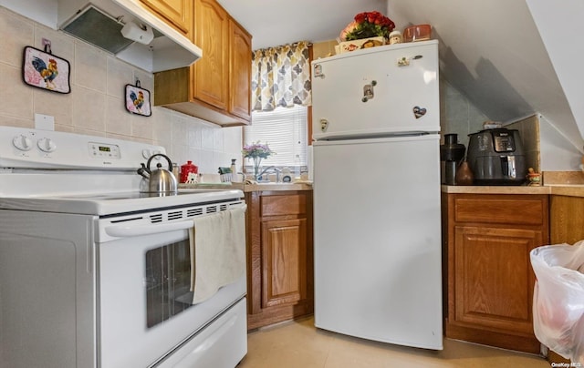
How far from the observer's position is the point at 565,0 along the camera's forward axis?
3.25 ft

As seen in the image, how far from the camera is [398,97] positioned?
150 centimetres

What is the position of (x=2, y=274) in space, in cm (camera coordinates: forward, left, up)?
(88, 93, -29)

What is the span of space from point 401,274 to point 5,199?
5.55 feet

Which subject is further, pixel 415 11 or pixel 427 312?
pixel 415 11

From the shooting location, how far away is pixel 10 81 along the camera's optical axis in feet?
3.69

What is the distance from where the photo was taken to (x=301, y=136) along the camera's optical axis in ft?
8.89

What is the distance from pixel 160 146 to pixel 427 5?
74.6 inches

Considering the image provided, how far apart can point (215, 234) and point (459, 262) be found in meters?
1.35

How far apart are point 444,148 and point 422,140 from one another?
0.41 meters

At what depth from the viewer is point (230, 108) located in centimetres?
213

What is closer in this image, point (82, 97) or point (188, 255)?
point (188, 255)

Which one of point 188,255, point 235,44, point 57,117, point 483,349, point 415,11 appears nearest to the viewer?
point 188,255

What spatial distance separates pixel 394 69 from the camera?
1498 mm

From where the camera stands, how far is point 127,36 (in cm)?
135

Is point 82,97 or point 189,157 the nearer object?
point 82,97

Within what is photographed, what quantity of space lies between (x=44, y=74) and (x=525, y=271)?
8.28 feet

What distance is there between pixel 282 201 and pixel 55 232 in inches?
45.5

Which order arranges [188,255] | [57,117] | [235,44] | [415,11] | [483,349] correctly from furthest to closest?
[235,44]
[415,11]
[483,349]
[57,117]
[188,255]

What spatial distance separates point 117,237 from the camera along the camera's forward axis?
2.52 ft

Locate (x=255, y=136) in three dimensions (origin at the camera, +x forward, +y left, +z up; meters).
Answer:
(2.86, 0.38, 0.50)

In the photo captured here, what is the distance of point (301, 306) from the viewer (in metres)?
1.89

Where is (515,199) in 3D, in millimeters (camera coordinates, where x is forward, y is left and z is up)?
(1446, -1177, -79)
